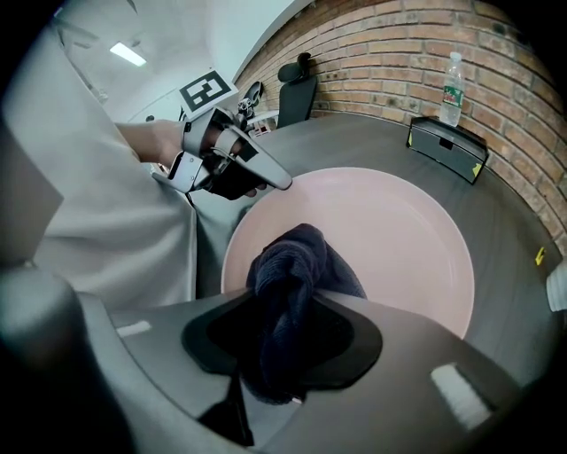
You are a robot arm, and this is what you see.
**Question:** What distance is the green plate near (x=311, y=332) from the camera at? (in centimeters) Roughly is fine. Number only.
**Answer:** not in the image

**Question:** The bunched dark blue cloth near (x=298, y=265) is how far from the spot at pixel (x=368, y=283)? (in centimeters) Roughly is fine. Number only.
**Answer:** 8

